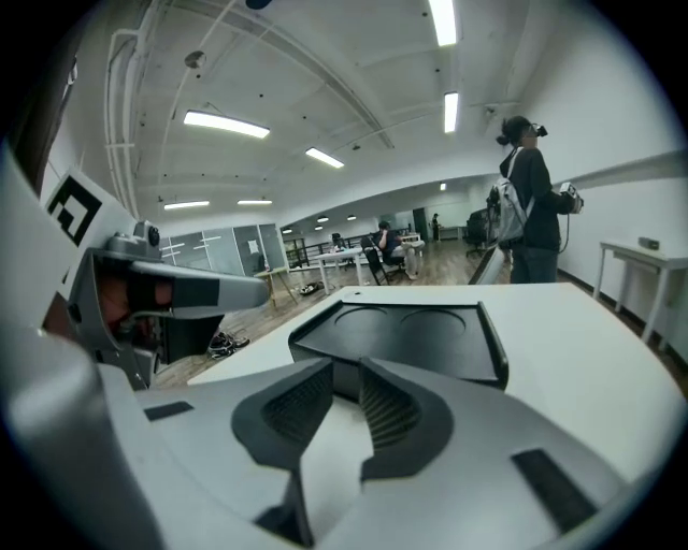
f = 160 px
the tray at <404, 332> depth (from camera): 0.6 ft
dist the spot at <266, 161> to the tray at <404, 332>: 15.9 ft
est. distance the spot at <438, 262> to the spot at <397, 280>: 4.9 ft
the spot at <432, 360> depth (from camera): 0.4 ft
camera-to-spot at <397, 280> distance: 9.5 ft
